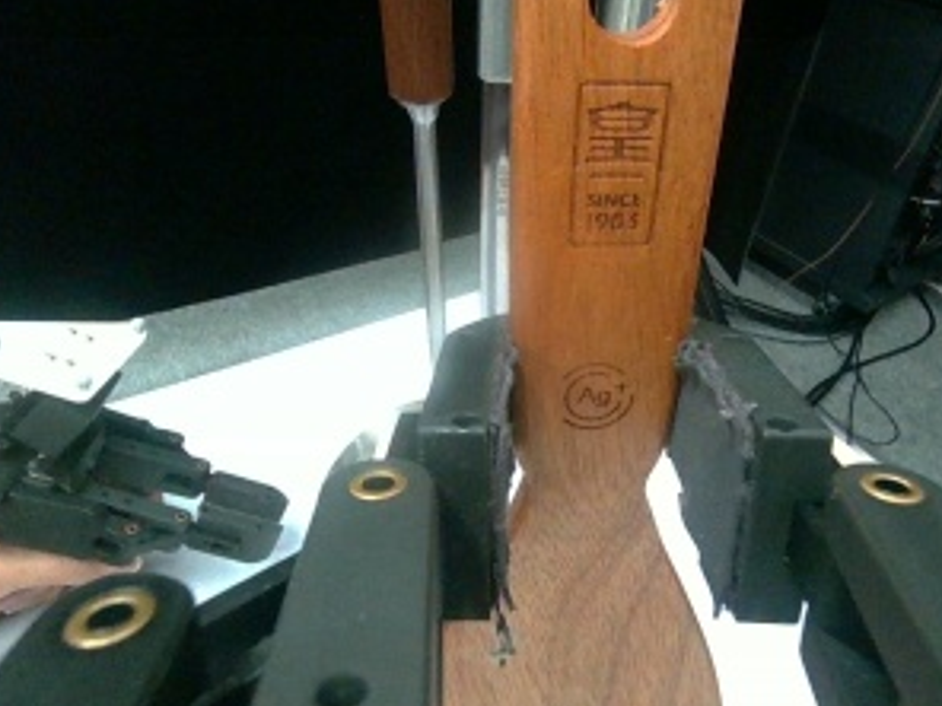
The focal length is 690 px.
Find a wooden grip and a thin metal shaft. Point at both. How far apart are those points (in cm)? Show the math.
Wooden grip: pixel (428, 52), depth: about 17.2 cm
Thin metal shaft: pixel (424, 112), depth: about 18.7 cm
Offset across the image: about 1.0 cm
Depth offset = 18.7 - 17.2 = 1.5 cm
Straight-line distance = sqrt(offset across the image^2 + depth offset^2) = sqrt(1.0^2 + 1.5^2) = 1.8 cm
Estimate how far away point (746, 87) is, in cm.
136.2
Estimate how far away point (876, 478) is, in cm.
7.1
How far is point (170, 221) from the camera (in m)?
1.22
